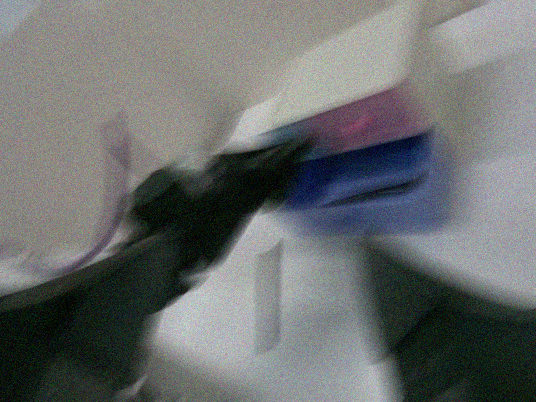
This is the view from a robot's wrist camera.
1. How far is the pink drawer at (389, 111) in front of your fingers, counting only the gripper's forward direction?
~24.7 cm
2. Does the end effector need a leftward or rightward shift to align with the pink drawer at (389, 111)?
right
